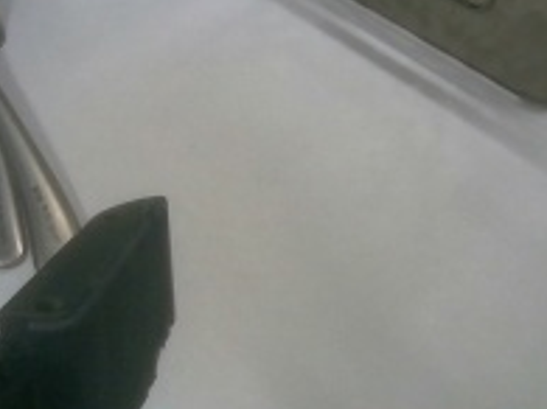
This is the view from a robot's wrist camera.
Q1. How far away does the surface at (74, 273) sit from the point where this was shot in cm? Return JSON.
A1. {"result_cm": 7.6}

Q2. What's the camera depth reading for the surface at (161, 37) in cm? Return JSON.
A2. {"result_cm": 29.3}

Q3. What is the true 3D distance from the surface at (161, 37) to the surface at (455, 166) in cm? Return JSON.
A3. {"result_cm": 15.4}

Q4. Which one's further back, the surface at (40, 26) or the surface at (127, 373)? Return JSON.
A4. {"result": "surface at (40, 26)"}

